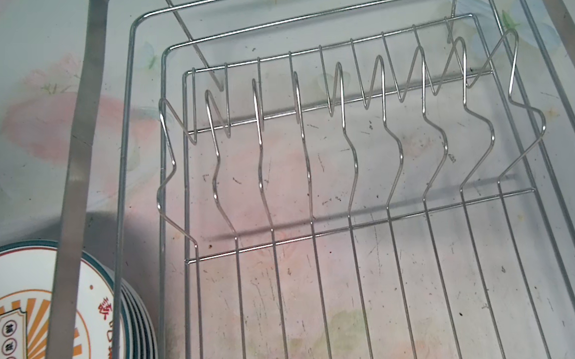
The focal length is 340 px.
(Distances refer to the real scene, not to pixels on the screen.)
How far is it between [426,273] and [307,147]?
0.500 ft

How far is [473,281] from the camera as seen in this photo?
0.786 ft

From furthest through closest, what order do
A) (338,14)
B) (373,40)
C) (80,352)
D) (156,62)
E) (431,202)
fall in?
(156,62), (338,14), (373,40), (80,352), (431,202)

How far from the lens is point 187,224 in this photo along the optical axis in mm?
330

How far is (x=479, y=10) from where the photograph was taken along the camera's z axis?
0.330 metres

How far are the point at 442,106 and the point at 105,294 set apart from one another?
0.319 m

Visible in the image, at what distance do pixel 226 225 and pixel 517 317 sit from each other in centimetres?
25.3

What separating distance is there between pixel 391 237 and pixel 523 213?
0.373ft

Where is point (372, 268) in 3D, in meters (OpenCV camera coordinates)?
(0.071, 0.069, 0.267)

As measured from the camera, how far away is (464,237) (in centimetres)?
25.3

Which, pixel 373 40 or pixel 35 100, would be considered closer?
pixel 373 40

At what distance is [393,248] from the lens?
0.267 metres

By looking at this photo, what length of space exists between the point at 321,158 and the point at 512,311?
0.202 meters

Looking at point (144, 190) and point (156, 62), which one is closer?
point (144, 190)

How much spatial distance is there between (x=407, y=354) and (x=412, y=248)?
0.254ft

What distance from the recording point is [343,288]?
0.269 metres

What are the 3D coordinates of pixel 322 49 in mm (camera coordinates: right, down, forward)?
(41, -123, 363)

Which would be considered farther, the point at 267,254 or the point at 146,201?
the point at 146,201

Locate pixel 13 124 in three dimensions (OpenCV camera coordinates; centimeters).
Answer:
(-26.5, -4.8, 43.2)

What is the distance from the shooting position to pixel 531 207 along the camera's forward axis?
9.66 inches

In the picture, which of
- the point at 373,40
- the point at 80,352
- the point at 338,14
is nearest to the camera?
the point at 80,352

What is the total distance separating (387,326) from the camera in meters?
0.248

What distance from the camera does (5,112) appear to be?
44.1cm
